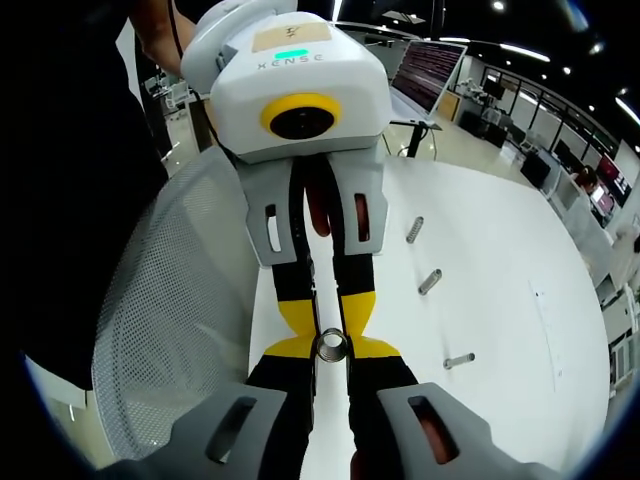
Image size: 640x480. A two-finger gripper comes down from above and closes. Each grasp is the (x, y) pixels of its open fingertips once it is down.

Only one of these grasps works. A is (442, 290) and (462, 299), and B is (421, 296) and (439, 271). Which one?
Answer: B

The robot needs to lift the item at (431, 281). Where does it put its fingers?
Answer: [[419, 277], [439, 287]]

